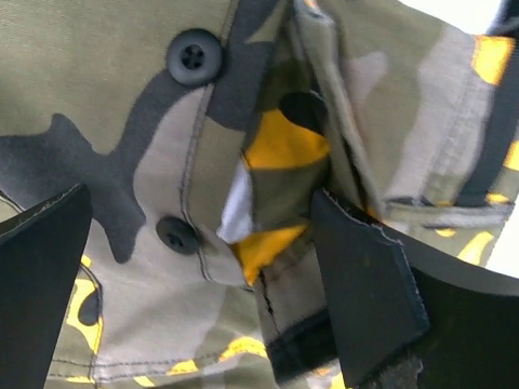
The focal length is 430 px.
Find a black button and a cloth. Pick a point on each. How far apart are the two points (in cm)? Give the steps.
Black button: at (194, 53), depth ≈ 14.2 cm
Cloth: at (30, 7), depth ≈ 14.9 cm
Gap in the image plane ≈ 6.1 cm
Depth gap = 14.9 - 14.2 = 0.7 cm
Distance = √(gap in the image plane² + depth gap²) = √(6.1² + 0.7²) = 6.1 cm
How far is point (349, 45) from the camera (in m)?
0.147
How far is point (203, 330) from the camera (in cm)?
19.3
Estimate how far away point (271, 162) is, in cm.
15.2
